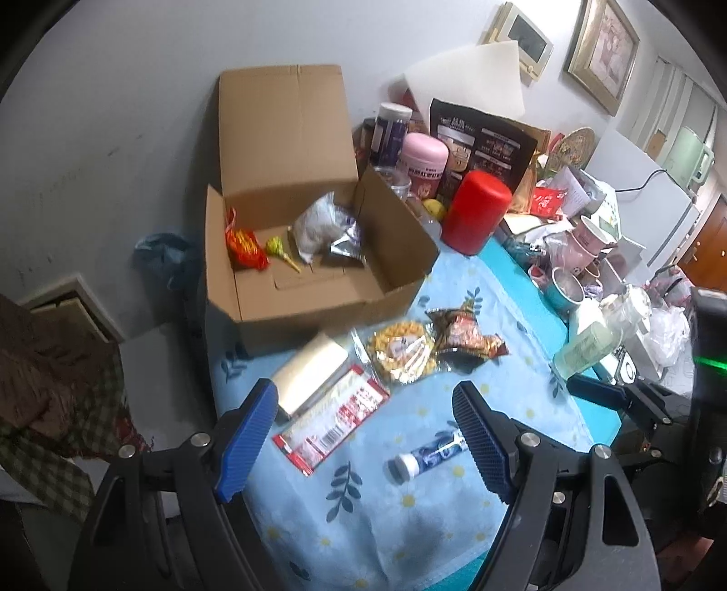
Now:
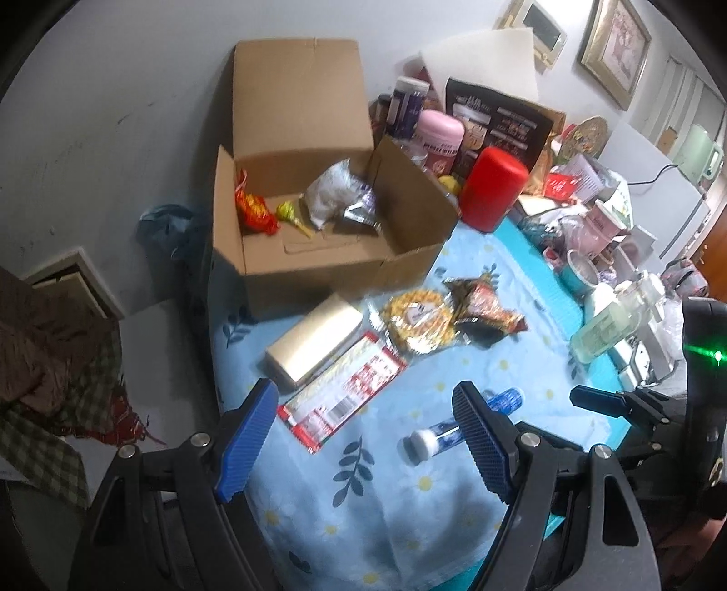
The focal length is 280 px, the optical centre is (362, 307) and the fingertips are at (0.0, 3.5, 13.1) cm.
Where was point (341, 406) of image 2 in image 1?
[331, 435]
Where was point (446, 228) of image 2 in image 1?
[428, 264]
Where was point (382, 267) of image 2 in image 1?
[365, 306]
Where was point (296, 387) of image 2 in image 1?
[290, 418]
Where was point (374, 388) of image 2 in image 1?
[361, 417]
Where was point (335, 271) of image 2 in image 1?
[321, 313]
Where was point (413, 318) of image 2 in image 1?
[396, 352]
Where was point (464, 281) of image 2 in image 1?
[445, 312]
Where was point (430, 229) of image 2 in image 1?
[413, 265]
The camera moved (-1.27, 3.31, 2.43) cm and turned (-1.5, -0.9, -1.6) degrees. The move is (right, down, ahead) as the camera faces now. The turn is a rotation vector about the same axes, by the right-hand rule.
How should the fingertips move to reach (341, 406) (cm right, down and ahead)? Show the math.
Same point in image 1: (331, 435)
Lens distortion: too large to triangulate
Depth by eye ≈ 25.8 cm
Right of the camera ≈ -2.1 cm
Down from the camera ≈ 9.6 cm
Offset = (right, down, depth) - fingertips = (-2.1, 9.6, 25.8) - (0.0, 3.5, 13.1) = (-2.1, 6.1, 12.7) cm
Would the fingertips close on that exact spot? no
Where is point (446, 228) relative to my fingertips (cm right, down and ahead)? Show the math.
Same point in image 1: (428, 264)
Lens distortion: too large to triangulate
Depth by eye ≈ 31.4 cm
Right of the camera ≈ 10.1 cm
Down from the camera ≈ -9.4 cm
Offset = (right, down, depth) - fingertips = (10.1, -9.4, 31.4) - (0.0, 3.5, 13.1) = (10.1, -12.9, 18.3) cm
Would the fingertips close on that exact spot? no
